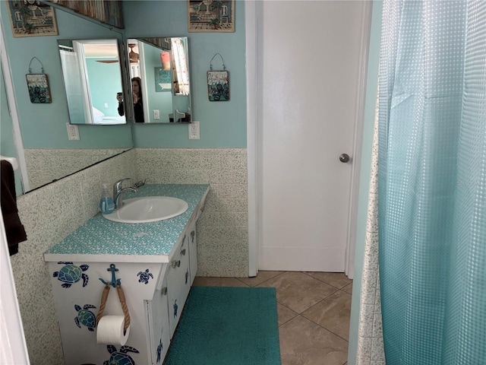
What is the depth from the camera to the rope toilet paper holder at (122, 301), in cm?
150.3
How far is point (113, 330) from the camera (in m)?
1.439
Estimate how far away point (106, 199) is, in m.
1.938
